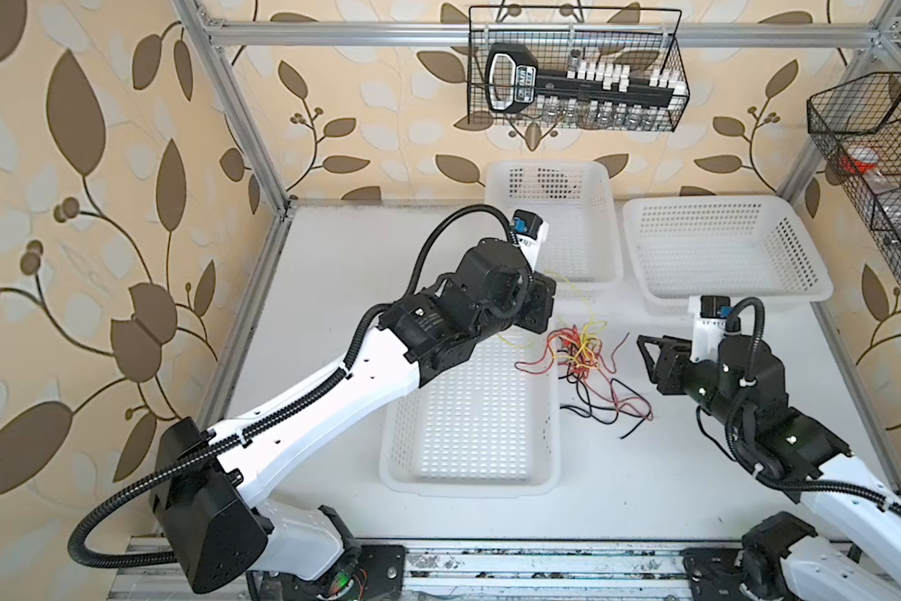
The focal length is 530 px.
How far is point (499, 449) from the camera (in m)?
0.868
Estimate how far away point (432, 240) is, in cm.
67.5
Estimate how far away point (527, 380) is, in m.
0.946
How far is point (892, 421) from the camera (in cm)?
92.1
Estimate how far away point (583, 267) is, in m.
1.105
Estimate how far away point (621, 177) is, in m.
1.201
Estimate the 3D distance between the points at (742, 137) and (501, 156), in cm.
51.7
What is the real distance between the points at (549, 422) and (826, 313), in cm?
68.3
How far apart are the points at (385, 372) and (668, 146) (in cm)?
87.5
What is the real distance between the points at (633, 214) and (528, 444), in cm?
51.1
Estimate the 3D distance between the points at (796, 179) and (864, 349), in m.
0.392
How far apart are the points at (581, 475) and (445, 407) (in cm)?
25.2
